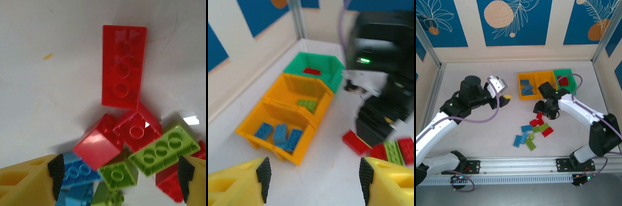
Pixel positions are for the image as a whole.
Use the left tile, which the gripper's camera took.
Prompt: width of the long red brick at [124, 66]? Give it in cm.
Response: 3.2 cm

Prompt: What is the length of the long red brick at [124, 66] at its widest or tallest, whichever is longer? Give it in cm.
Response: 6.4 cm

